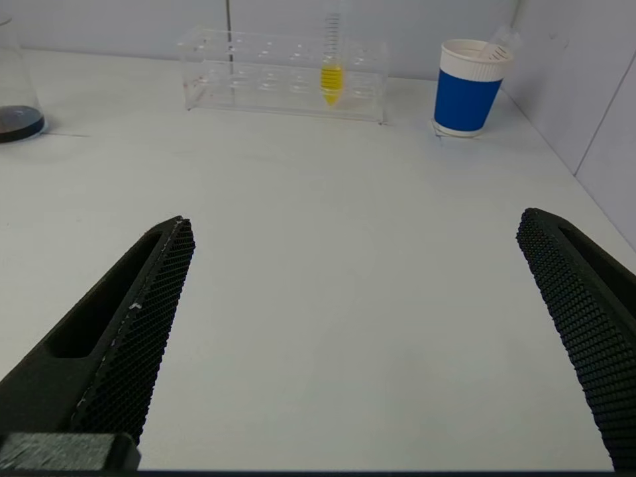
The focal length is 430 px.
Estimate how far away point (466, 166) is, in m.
0.446
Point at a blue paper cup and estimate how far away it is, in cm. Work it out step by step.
Pixel: (470, 73)
Edges: (467, 136), (478, 40)
Apparent span = √((478 − 467)² + (136 − 40)²) = 97 px
Physical span ≈ 11.1 cm
Distance = focal length × physical span ÷ apparent span = 430 × 11.1 ÷ 97 = 49.2 cm
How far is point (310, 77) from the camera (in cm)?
53.1
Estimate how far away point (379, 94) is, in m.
0.528
